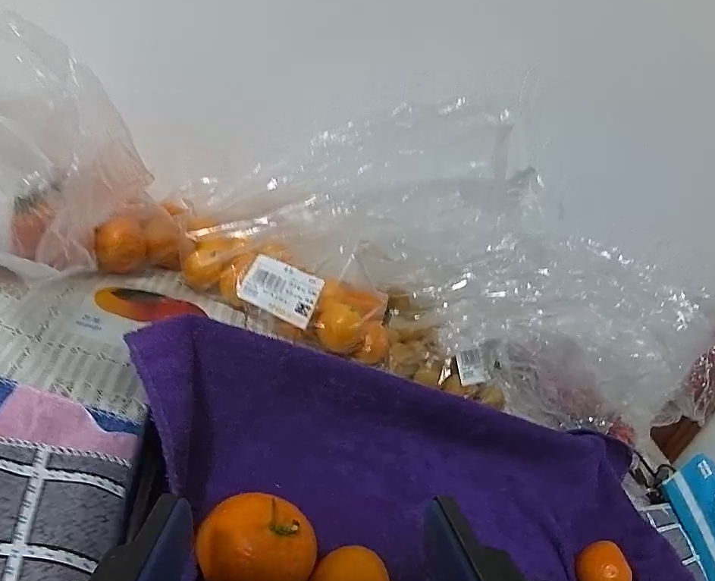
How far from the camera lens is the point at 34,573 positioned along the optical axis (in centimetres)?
10.7

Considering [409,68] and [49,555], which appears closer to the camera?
[49,555]

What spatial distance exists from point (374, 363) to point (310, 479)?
142mm

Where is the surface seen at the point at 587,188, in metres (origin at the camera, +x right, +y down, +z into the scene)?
(0.247, -0.119, 0.453)

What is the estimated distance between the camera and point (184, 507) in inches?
3.71

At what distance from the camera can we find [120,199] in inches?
11.35

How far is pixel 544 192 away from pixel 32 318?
1.482 ft

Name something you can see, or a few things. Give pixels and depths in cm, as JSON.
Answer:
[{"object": "purple towel", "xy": [392, 434], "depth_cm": 27.0}]

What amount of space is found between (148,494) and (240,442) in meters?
0.075

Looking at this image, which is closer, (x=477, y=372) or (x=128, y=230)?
(x=128, y=230)

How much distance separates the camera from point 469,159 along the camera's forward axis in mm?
341

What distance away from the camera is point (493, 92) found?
39.8 centimetres

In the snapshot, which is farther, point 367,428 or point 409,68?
point 409,68

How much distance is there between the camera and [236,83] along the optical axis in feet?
1.181

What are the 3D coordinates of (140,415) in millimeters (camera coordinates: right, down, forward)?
(-105, 58, 203)

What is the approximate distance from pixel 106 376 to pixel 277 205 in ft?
0.603

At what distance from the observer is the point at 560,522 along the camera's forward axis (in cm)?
26.7

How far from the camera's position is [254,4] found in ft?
1.095
